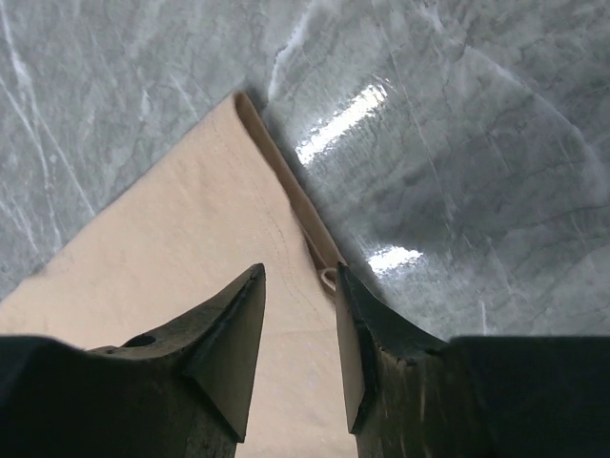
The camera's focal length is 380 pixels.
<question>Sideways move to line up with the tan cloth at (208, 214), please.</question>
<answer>Left 50mm.</answer>
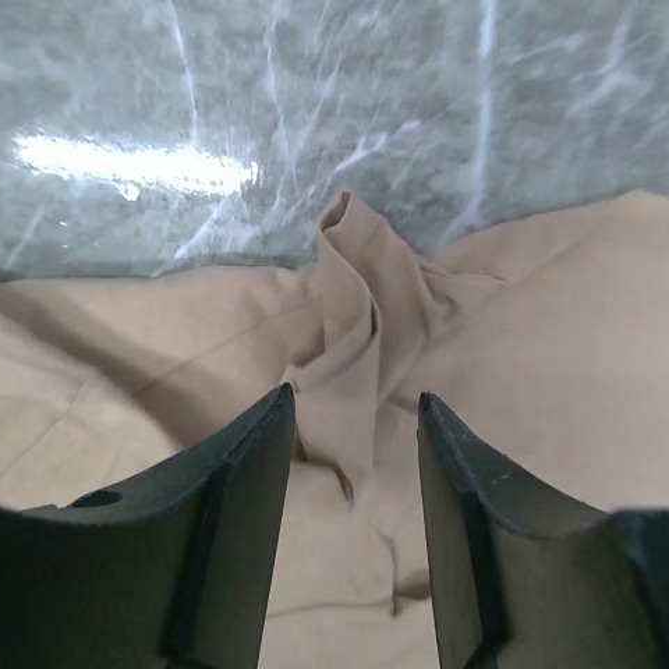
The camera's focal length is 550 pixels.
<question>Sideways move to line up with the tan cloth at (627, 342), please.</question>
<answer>Right 132mm.</answer>
